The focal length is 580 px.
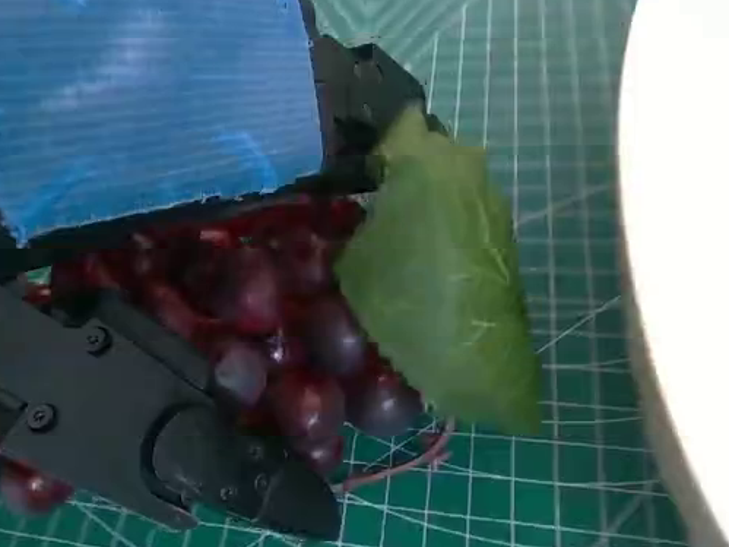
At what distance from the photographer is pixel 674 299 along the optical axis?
10.0cm

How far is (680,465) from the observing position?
8.5 centimetres

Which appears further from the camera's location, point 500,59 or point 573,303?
point 500,59

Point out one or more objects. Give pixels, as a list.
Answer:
- grapes (289, 341)

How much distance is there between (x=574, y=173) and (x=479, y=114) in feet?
0.134

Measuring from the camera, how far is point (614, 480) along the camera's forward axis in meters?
0.129

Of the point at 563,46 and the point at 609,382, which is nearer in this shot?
the point at 609,382

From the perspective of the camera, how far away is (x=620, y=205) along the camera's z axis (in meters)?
0.106

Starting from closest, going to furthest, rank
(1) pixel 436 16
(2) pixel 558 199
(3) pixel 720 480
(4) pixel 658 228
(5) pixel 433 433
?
1. (3) pixel 720 480
2. (4) pixel 658 228
3. (5) pixel 433 433
4. (2) pixel 558 199
5. (1) pixel 436 16

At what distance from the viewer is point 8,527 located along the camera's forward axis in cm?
14.1

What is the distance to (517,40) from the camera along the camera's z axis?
0.226m

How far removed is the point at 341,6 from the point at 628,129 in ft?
0.580

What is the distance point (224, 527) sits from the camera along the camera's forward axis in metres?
0.134

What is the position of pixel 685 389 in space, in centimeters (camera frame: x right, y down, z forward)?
(4.8, 1.8, 8.8)

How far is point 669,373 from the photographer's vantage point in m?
0.089

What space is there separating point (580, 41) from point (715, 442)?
0.584 ft

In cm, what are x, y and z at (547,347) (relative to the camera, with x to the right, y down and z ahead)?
(4.7, 1.9, 15.0)

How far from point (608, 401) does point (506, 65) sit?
133 mm
